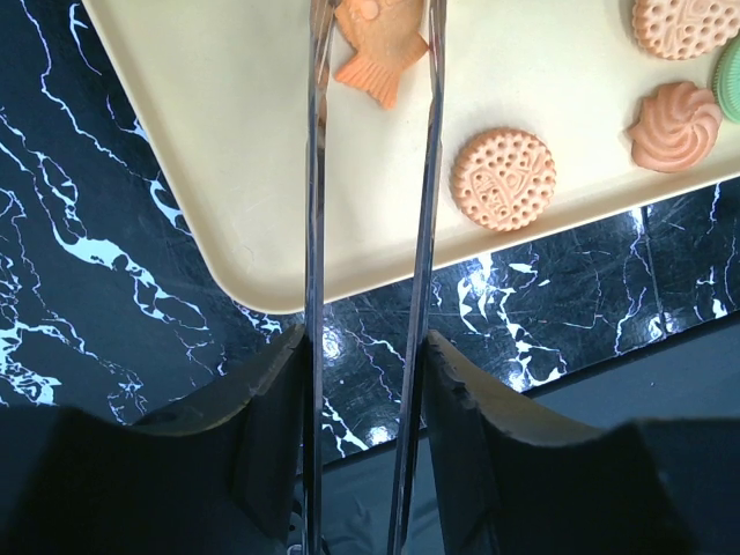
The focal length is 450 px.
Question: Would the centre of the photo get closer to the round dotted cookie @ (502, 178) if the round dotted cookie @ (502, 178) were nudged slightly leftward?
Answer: yes

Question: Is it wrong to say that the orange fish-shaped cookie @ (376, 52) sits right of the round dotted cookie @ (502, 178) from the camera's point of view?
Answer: yes

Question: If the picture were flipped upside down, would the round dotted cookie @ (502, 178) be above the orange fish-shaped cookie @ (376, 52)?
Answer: yes

